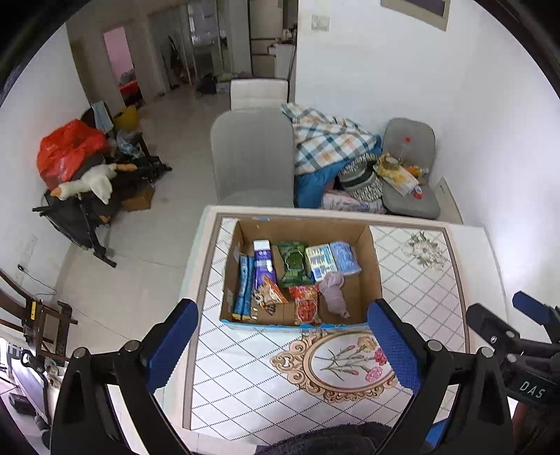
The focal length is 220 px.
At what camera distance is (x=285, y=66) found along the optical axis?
180.0cm

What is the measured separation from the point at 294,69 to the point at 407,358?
131.9 cm

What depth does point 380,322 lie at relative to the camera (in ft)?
0.307

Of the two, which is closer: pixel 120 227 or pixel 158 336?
pixel 158 336

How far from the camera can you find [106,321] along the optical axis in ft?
3.597

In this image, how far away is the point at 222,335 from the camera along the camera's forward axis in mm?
476

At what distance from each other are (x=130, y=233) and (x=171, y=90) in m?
3.840

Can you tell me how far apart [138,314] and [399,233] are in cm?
154.8

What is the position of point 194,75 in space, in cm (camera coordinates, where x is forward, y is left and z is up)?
(314.8, 174.4, 328.2)

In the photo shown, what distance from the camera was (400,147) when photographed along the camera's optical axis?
43.42 inches

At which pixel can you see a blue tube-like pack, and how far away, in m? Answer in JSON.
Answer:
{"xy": [244, 287], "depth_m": 0.508}

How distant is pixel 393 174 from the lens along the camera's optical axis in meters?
1.100

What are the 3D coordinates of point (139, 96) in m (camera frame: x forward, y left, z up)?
(3.128, 3.069, 3.083)

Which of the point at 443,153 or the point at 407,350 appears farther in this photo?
the point at 443,153

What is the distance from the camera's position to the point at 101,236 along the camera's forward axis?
4.828ft

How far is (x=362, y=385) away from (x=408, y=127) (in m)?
1.334

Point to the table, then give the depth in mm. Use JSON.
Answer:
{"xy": [245, 378], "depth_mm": 422}

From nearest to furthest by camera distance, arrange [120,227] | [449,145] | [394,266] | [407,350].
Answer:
[407,350], [394,266], [449,145], [120,227]

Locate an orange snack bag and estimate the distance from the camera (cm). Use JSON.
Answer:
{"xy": [269, 296], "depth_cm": 46.0}

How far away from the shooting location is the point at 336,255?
53.6 cm
